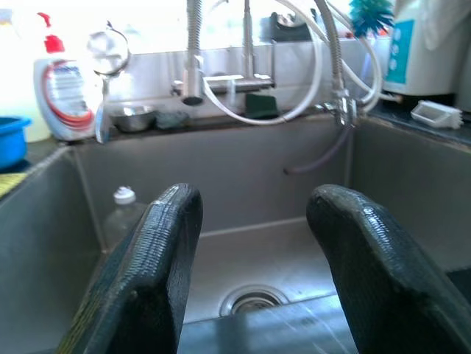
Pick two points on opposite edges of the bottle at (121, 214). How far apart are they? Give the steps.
Real size ≈ 9.4 cm
Edges: (105, 244), (134, 193)
Size in the image = √((134 - 105)² + (244 - 193)²) = 59 px
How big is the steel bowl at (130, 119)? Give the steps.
Real size ≈ 7.1 cm
Edges: (111, 120), (155, 118)
Size in the image = √((155 - 111)² + (120 - 118)²) = 44 px
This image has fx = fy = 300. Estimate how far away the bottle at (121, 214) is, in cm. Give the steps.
Distance = focal length × real size / size in the image = 300 × 9.4 / 59 = 47.8 cm
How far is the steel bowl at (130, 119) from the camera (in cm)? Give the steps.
Distance = focal length × real size / size in the image = 300 × 7.1 / 44 = 48.4 cm
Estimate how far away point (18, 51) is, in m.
0.444
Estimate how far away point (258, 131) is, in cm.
54.0
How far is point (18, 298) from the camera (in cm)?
29.7
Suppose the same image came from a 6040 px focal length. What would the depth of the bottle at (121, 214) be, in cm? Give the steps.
Distance = focal length × real size / size in the image = 6040 × 9.4 / 59 = 962.3 cm
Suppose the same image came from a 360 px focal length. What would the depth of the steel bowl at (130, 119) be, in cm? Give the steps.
Distance = focal length × real size / size in the image = 360 × 7.1 / 44 = 58.1 cm
